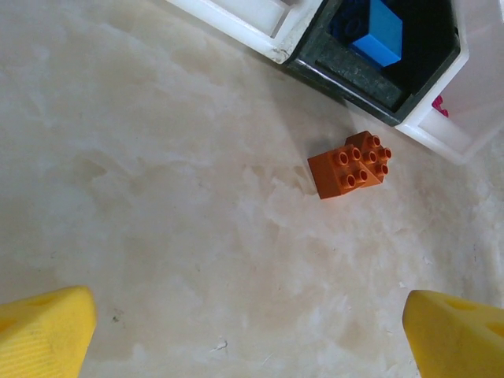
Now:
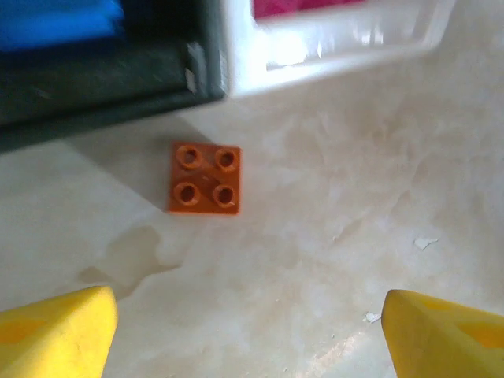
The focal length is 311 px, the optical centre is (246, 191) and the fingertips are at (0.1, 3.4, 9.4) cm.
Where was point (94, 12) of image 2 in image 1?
[393, 57]
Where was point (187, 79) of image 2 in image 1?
[398, 109]
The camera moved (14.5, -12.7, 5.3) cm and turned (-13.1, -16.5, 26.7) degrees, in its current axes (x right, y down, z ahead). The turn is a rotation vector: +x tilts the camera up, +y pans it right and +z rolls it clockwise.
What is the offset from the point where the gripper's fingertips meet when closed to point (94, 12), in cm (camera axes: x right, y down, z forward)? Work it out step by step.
In image 1: (393, 57)
Lens distortion: small
Corrected for the turn = (393, 57) rotated by (13.1, 16.5, -26.7) degrees = (428, -177)
Parallax in x = 428 − 94 = 334 px
Pixels from centre = 428 − 246 = 182 px
Depth = (focal length × move right − pixels from centre × move ahead) / parallax = (311 × 14.5 − 182 × 5.3) / 334 = (4509.5 − 964.6) / 334 = 3544.9 / 334 = 10.6 cm
Right of the camera ≈ -5.3 cm
Down from the camera ≈ -6.2 cm
From the fingertips = (right, down, depth) − fingertips = (-5.3, -6.2, 10.6) − (0.1, 3.4, 9.4) = (-5.4, -9.6, 1.2) cm
Between the fingers? no
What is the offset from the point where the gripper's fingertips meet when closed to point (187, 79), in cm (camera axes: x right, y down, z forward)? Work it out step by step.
In image 1: (398, 109)
Lens distortion: small
Corrected for the turn = (398, 109) rotated by (13.1, 16.5, -26.7) degrees = (463, -108)
Parallax in x = 463 − 187 = 276 px
Pixels from centre = 463 − 246 = 217 px
Depth = (focal length × move right − pixels from centre × move ahead) / parallax = (311 × 14.5 − 217 × 5.3) / 276 = (4509.5 − 1150.1) / 276 = 3359.4 / 276 = 12.2 cm
Right of the camera = (x − centre x) × depth / focal length = (187 − 246) × 12.2 / 311 = -2.3 cm
Down from the camera = (y − centre y) × depth / focal length = (79 − 191) × 12.2 / 311 = -4.4 cm
From the fingertips = (right, down, depth) − fingertips = (-2.3, -4.4, 12.2) − (0.1, 3.4, 9.4) = (-2.4, -7.8, 2.8) cm
Between the fingers? no
